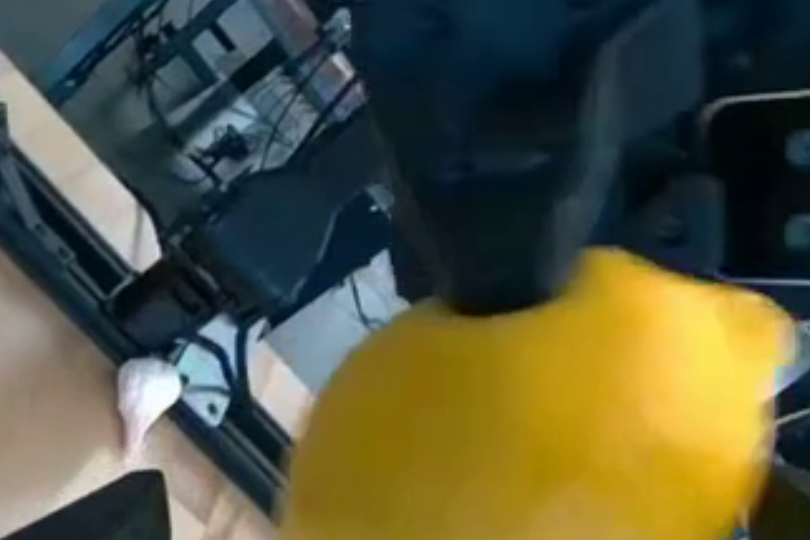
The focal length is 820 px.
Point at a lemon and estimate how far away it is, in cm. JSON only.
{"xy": [531, 455], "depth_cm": 9.5}
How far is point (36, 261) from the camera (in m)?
0.545
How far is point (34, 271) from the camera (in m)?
0.548
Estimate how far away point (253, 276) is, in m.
0.516
